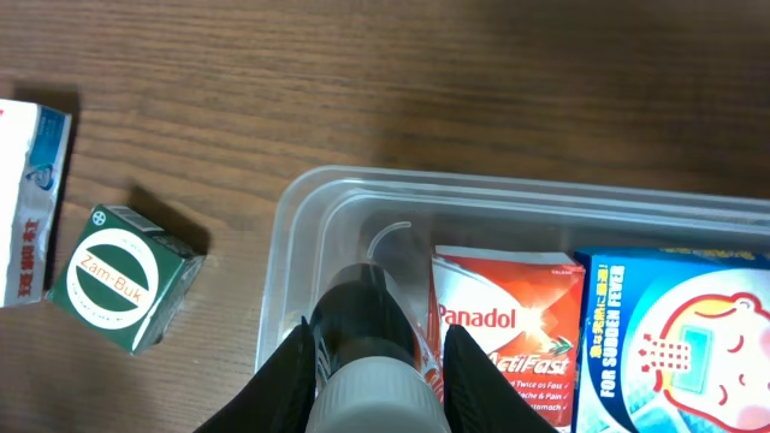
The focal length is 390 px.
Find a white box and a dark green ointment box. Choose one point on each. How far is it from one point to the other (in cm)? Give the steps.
White box: at (33, 125), depth ≈ 22.6 cm
Dark green ointment box: at (126, 277), depth ≈ 21.7 cm
Gap across the image ≈ 10.6 cm
Depth gap = 22.6 - 21.7 = 0.9 cm
Total distance = √(gap across the image² + depth gap²) = √(10.6² + 0.9²) = 10.6 cm
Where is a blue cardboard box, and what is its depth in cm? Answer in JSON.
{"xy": [675, 354], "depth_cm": 18.3}
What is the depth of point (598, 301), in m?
0.186
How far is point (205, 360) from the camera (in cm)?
23.7
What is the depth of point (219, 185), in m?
0.239
